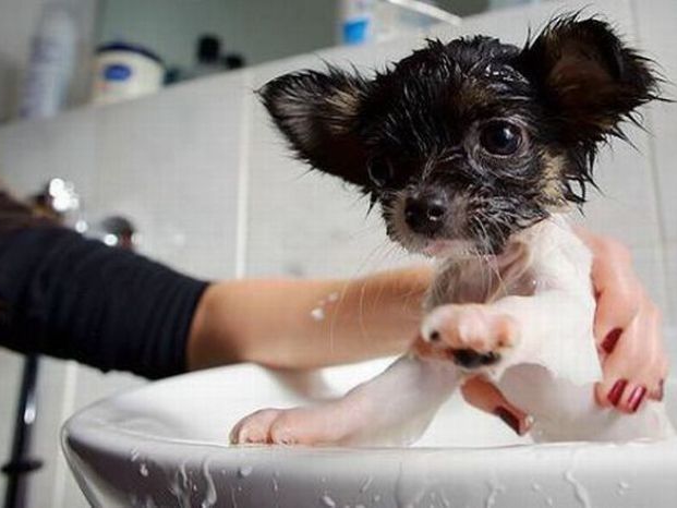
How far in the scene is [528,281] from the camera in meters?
0.26

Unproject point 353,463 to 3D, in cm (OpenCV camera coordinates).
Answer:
(0, 6, 21)

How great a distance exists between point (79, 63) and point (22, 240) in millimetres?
315

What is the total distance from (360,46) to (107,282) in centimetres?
40

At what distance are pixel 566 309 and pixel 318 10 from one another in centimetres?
17

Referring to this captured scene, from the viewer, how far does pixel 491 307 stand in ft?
0.77

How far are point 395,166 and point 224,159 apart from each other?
43cm

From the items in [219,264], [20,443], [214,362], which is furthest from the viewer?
[219,264]

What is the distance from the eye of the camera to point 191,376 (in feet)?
1.39

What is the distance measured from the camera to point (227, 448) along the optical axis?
234 millimetres

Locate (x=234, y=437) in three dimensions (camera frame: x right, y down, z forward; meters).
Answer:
(-0.04, 0.07, 0.28)

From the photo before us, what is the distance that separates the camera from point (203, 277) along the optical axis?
744mm

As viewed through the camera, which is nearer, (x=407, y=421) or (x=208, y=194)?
(x=407, y=421)

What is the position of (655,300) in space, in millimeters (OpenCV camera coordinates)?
(174, 25, 414)

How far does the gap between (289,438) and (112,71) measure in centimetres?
59

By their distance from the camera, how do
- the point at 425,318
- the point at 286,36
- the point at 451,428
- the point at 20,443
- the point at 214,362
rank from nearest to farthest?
the point at 425,318
the point at 286,36
the point at 451,428
the point at 20,443
the point at 214,362

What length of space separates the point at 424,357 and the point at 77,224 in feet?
1.80

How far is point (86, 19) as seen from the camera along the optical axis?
0.89 metres

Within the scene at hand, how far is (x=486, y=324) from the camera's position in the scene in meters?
0.22

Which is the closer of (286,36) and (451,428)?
(286,36)

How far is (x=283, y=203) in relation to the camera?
1.52 ft

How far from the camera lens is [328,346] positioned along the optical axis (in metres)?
0.50
